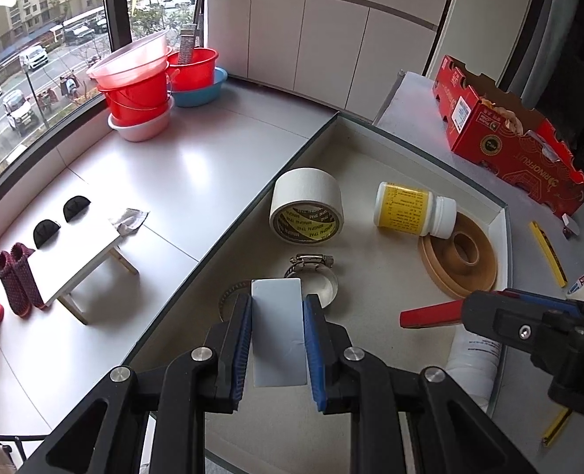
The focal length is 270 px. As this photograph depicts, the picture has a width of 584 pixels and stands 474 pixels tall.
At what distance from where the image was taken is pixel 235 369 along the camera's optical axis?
0.075 m

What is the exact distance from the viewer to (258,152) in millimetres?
1057

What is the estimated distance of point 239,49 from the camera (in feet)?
3.846

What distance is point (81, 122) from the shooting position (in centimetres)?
87.8

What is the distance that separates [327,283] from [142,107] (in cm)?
112.3

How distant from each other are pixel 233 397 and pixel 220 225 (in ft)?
2.659

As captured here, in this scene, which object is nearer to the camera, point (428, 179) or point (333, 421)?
point (333, 421)

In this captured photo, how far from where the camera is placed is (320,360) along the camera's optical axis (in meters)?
0.078

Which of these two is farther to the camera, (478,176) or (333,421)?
(478,176)

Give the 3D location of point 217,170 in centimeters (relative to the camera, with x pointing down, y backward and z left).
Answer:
(-25.0, -97.6, 28.1)

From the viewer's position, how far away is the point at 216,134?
1.095 meters

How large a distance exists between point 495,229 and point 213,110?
51.24 inches

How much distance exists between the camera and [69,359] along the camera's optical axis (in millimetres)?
519

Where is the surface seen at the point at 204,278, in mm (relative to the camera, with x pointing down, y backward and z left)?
(23, -145, 49)

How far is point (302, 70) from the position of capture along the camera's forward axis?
1138 millimetres

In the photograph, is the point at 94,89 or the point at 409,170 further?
the point at 94,89

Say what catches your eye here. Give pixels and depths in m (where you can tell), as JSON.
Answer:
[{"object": "tray", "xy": [499, 220], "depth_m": 0.219}, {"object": "brown ring", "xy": [457, 258]}, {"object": "pale grey slab", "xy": [278, 330], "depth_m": 0.115}, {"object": "yellow bottle", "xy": [413, 209], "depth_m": 0.179}, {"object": "tape roll", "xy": [305, 209]}]
